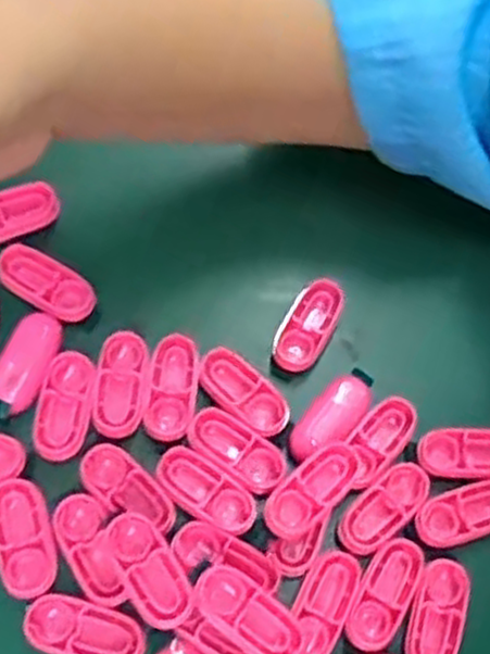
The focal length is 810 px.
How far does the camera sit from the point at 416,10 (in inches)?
9.25

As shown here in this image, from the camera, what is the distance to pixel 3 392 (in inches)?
10.13

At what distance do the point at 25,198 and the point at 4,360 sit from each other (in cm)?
6.0

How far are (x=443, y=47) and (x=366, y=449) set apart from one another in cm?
12.7

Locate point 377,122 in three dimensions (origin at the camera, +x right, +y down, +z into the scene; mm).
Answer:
(42, -65, 255)

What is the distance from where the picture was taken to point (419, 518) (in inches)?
9.94

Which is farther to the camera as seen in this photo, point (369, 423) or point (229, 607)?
point (369, 423)

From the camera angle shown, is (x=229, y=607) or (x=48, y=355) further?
(x=48, y=355)

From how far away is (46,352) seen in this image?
26.4cm

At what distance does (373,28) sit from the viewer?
234mm

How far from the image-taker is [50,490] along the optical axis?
25.5 centimetres

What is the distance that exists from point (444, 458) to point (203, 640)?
9.6 centimetres

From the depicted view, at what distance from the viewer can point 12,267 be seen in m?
0.28

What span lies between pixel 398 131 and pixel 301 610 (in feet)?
0.49

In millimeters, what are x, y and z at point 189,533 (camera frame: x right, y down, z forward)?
(-16, 62, 245)

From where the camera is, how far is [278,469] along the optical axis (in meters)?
0.26

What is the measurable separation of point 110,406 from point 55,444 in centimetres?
2.0

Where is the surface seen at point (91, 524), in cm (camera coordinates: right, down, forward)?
(-4.5, 5.9, 24.5)

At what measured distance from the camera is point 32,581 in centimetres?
23.9

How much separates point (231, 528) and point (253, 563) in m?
0.01
